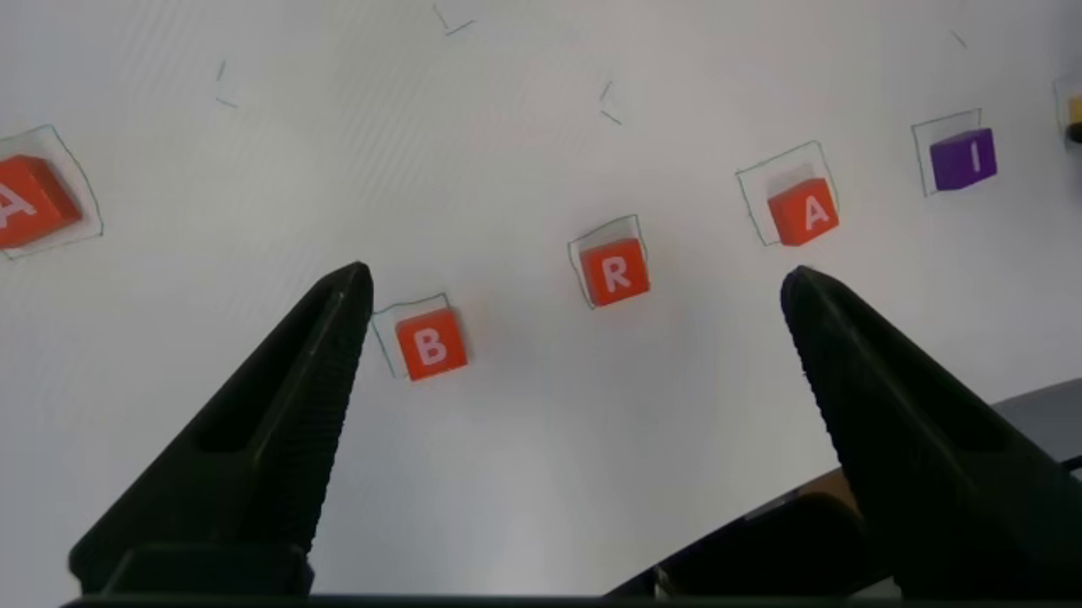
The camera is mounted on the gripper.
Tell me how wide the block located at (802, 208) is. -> 3.4 cm
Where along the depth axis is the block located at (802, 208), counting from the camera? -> 30.3 cm
